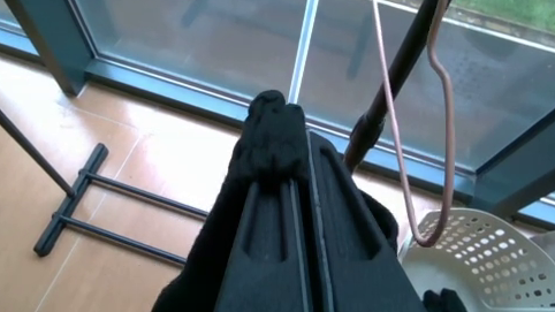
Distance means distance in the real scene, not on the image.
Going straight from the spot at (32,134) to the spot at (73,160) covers 0.20 meters.
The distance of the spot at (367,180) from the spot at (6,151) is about 1.29 meters.
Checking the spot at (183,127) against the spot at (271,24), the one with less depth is the spot at (271,24).
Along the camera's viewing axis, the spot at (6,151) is 1.27 meters out.
